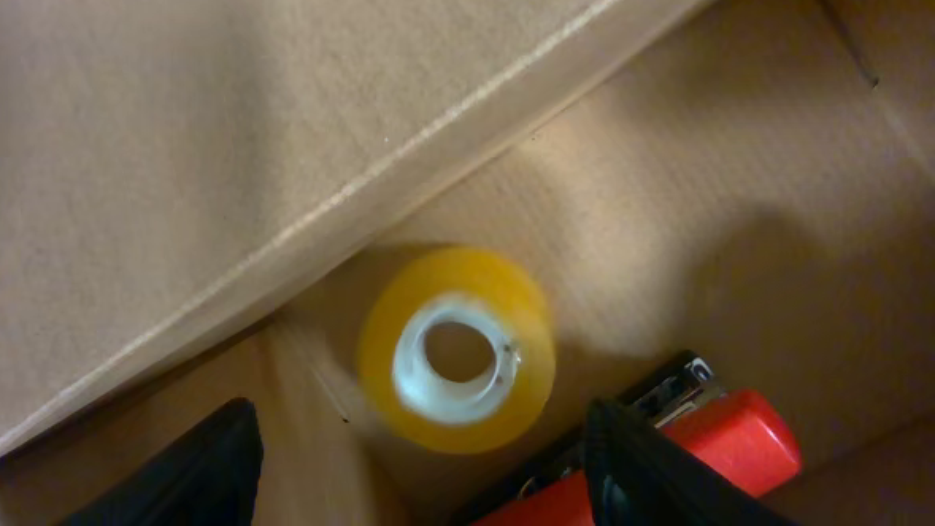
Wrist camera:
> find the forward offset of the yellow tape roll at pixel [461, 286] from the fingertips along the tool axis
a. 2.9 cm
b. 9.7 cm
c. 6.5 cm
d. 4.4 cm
c
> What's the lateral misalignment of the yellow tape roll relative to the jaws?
Right 1.1 cm
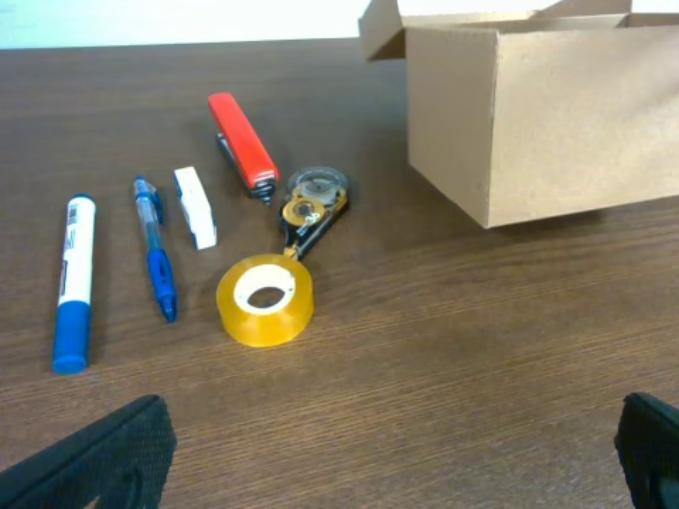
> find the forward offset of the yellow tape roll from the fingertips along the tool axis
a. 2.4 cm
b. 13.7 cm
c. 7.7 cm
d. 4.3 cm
b
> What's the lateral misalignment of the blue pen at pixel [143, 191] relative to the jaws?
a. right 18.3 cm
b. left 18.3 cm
b
